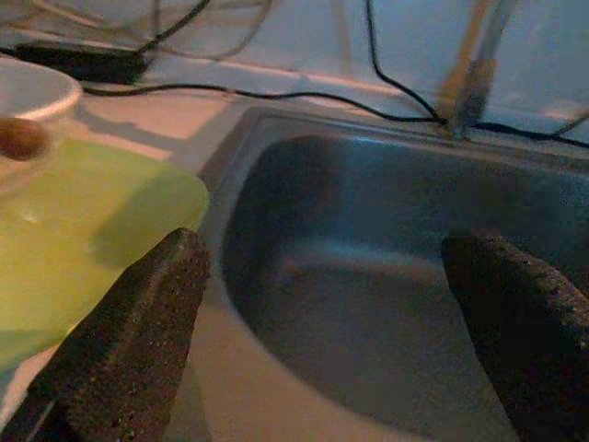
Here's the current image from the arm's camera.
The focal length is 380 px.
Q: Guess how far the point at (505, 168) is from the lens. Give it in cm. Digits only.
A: 43.1
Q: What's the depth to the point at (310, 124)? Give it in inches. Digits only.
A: 16.8
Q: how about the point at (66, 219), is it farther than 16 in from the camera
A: Nope
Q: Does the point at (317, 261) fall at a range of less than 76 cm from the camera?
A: Yep
